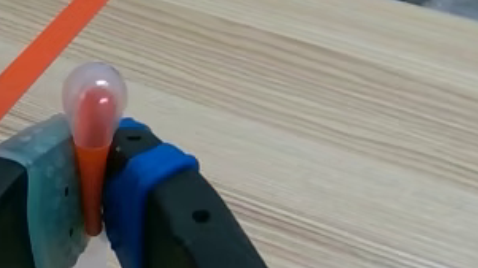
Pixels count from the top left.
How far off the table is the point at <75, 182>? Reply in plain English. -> Its height is 0.134m.
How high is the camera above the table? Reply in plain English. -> The camera is at 0.226m.
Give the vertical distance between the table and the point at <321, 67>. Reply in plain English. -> Its height is 0.000m.
